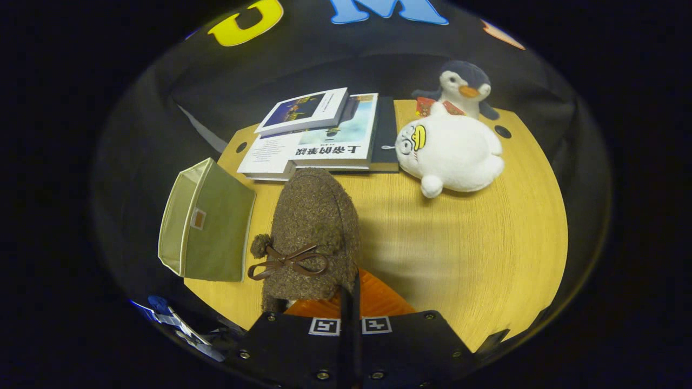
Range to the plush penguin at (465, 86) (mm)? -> 178
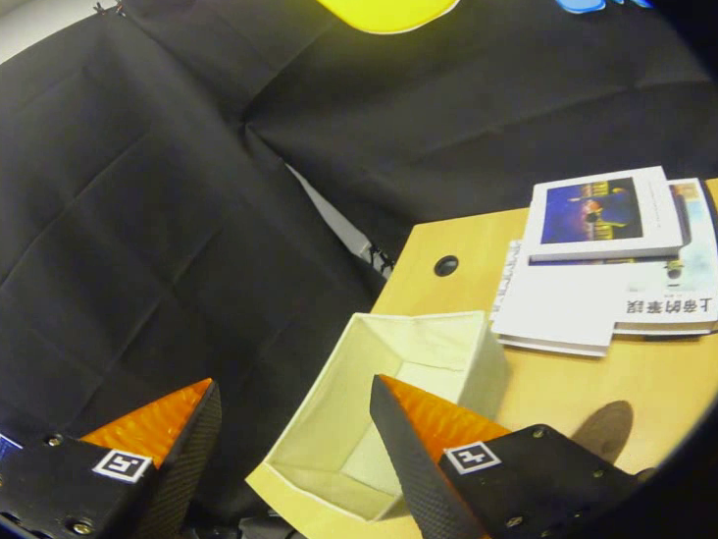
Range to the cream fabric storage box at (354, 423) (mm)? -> 429
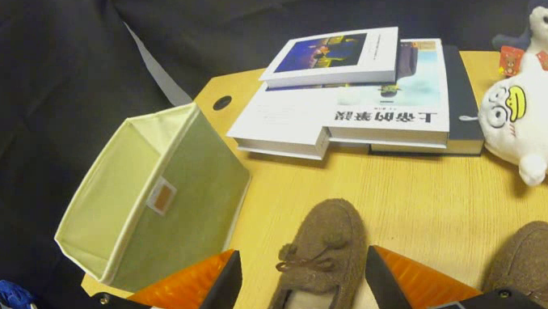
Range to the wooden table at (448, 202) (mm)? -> 267
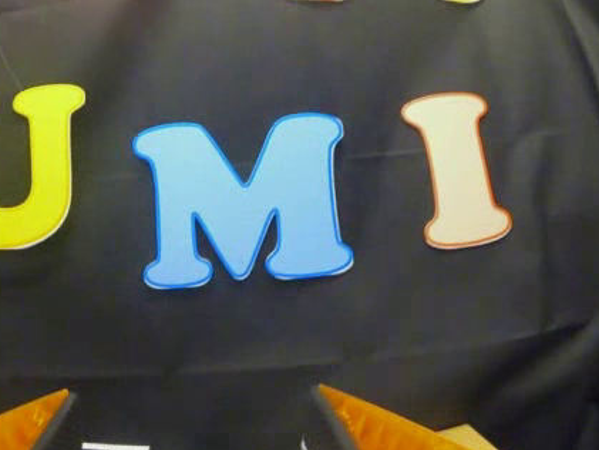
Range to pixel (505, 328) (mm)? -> 792
